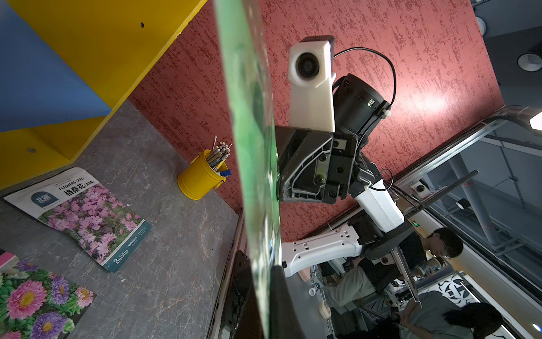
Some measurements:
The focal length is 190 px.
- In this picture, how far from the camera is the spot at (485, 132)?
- It's 63.4 centimetres away.
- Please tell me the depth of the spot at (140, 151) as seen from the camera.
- It's roughly 50.5 centimetres from the lens.
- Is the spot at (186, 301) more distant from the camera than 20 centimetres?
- yes
